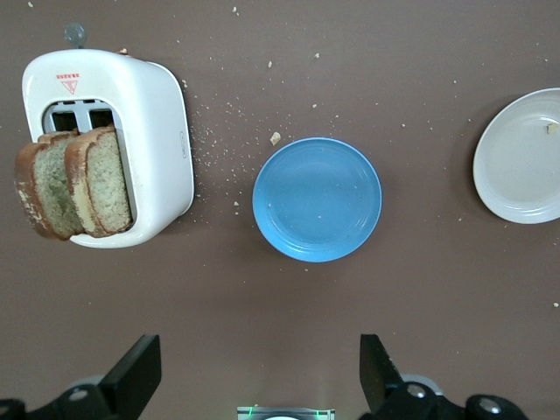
The approach-axis offset between the TCP and the toaster is 203 millimeters.
The TCP must translate sideways to align with the blue plate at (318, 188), by 65 millimeters right.
Ignoring sideways offset, the blue plate is ahead of the fingertips along the approach axis by 377 millimeters.
Before approaching the toaster, the arm must first move 196 millimeters left and 175 millimeters up.
